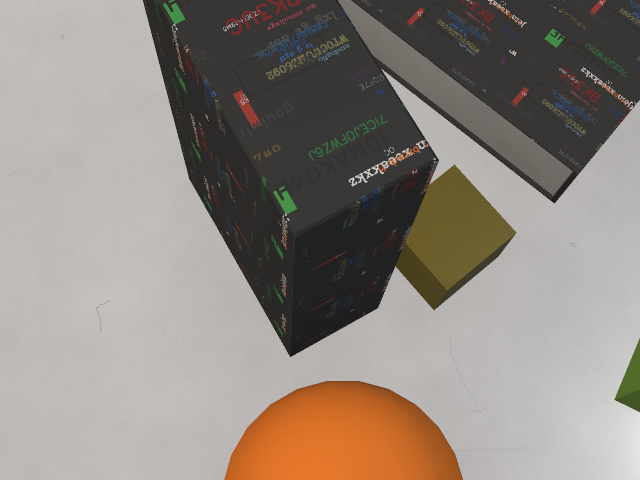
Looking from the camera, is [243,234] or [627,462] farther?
[627,462]

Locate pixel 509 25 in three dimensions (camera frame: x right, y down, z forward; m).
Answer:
(0.074, -0.083, 0.406)

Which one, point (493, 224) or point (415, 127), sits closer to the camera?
point (415, 127)

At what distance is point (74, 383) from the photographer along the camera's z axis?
39.8 centimetres

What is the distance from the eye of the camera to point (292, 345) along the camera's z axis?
38.0 cm

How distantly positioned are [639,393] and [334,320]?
0.374ft

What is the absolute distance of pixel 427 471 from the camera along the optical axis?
326 millimetres

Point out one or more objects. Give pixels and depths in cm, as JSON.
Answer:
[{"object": "block", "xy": [451, 238], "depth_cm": 38.3}]

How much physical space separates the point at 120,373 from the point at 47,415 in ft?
0.102

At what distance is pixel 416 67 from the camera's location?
1.375 feet

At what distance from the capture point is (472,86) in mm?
398

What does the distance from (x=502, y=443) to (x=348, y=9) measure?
0.181m

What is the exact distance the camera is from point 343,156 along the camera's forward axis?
24.8 centimetres

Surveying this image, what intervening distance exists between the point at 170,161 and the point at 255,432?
5.21 inches

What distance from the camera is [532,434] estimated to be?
398mm

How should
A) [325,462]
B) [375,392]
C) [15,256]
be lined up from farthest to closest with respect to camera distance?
1. [15,256]
2. [375,392]
3. [325,462]

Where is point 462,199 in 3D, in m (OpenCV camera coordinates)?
(0.053, -0.015, 0.387)

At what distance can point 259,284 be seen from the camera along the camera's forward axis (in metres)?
0.372
